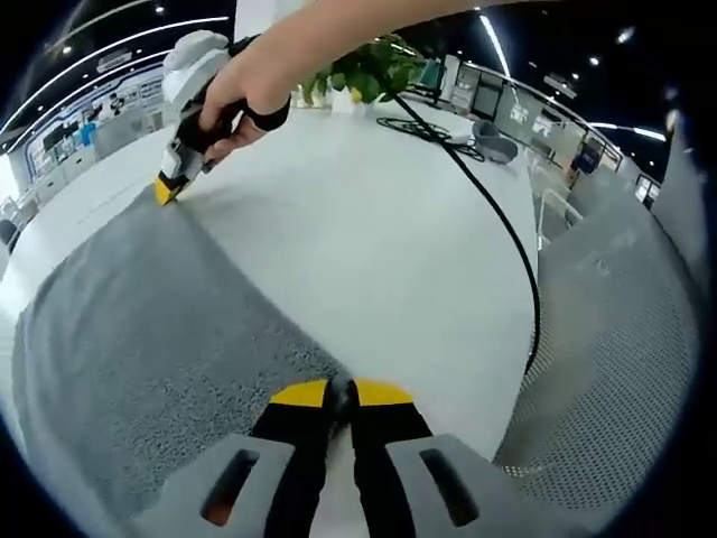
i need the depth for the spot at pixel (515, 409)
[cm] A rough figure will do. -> 12
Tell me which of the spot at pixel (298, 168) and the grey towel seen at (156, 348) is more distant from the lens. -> spot at pixel (298, 168)
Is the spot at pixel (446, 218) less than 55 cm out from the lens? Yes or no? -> Yes.
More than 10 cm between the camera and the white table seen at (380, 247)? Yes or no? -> Yes.
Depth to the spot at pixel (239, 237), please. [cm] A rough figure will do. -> 20
